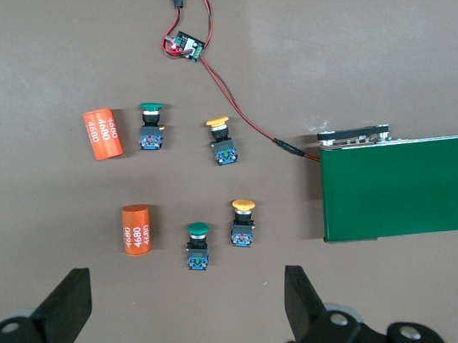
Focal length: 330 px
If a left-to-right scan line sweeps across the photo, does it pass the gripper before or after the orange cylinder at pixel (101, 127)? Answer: after
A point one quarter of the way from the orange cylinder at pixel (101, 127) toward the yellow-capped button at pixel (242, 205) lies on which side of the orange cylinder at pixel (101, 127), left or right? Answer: right
